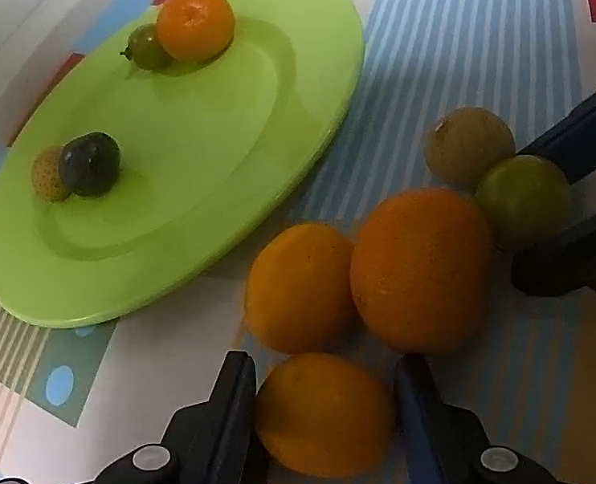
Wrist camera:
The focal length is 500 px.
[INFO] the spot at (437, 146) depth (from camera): 5.5 in
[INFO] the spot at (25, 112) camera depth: 11.5 in
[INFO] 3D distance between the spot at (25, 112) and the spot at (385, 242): 11.4 in
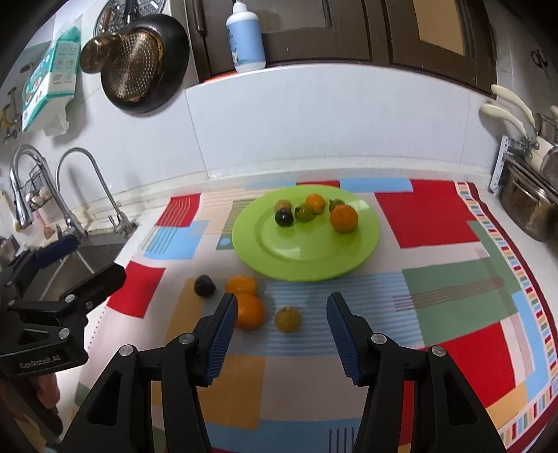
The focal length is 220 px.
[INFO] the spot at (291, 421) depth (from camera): 5.5 in
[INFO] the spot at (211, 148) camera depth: 15.5 in
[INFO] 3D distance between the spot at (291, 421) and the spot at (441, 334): 7.1 in
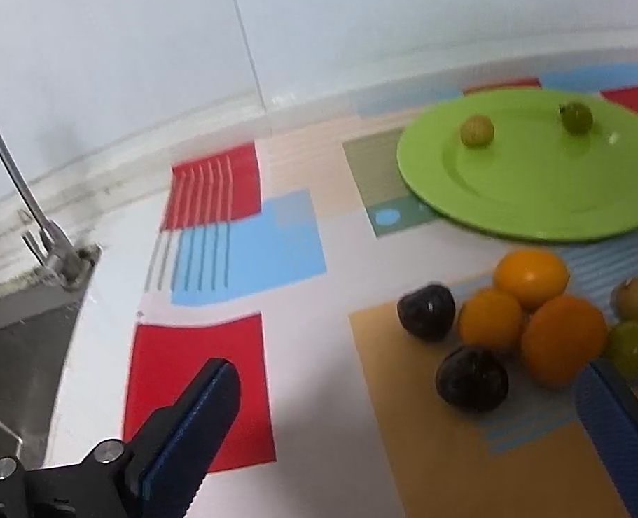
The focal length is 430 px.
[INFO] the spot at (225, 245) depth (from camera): 12.3 in
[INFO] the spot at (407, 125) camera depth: 13.3 in
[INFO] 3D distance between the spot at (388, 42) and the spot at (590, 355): 13.0 in
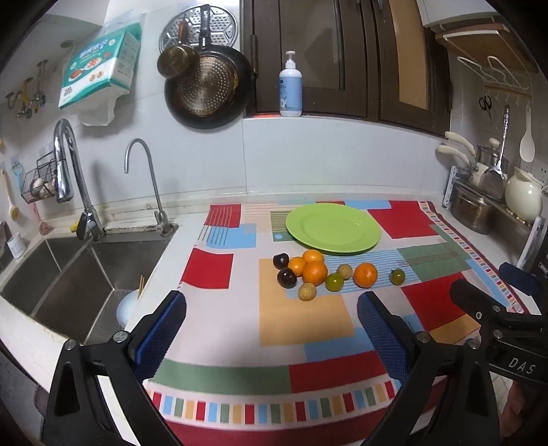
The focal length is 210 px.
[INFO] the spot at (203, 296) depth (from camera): 12.1 in
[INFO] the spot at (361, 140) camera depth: 19.9 in
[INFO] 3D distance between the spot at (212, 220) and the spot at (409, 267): 18.1 in
